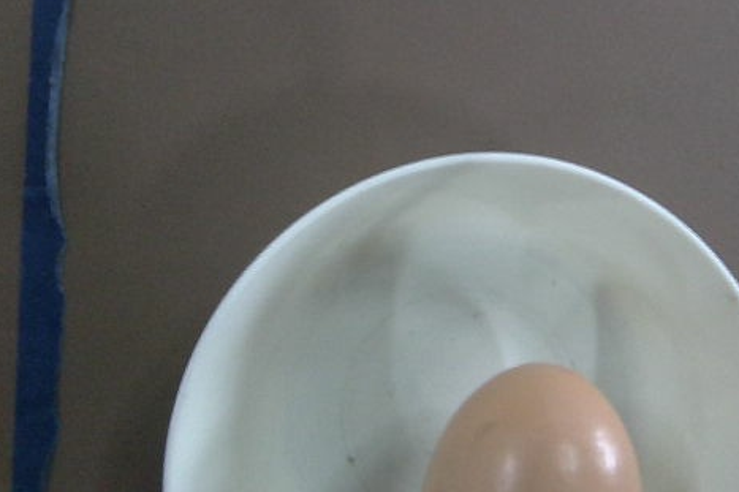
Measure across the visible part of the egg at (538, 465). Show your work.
True size ~ 4.3 cm
Opposite edges: (431, 465), (638, 465)
Size in pixels = 638 - 431 = 207 px
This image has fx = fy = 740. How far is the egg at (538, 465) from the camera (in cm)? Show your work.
Depth = focal length * true size / size in pixels = 740 * 4.3 / 207 = 15.4 cm
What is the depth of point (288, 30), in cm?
18.2
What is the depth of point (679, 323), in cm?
17.7
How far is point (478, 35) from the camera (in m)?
0.189
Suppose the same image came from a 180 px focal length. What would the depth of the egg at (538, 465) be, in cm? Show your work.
Depth = focal length * true size / size in pixels = 180 * 4.3 / 207 = 3.7 cm
